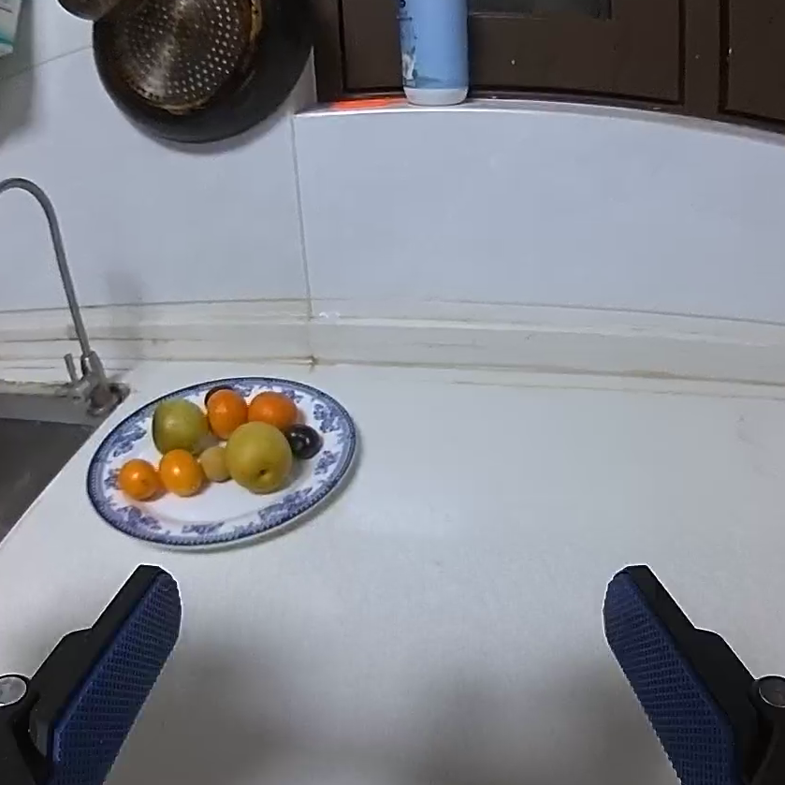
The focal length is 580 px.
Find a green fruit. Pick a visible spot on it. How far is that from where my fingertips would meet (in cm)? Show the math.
Where the fingertips would meet: at (396, 562), depth: about 12.9 cm
Green fruit: at (261, 456), depth: about 39.3 cm
Forward = object depth - fingertip depth = 39.3 - 12.9 = 26.4 cm
Right of the fingertips: about -9.1 cm
Down from the fingertips: about 0.0 cm
Total distance = sqrt(forward^2 + right^2 + down^2) = sqrt(26.4^2 + (-9.1)^2 + 0.0^2) = 27.9 cm
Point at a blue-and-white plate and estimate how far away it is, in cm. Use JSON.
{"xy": [225, 515], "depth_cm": 38.6}
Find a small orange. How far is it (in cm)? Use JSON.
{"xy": [183, 477], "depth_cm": 39.9}
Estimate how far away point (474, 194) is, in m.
0.48
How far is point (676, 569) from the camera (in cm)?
32.7
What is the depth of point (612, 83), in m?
0.47
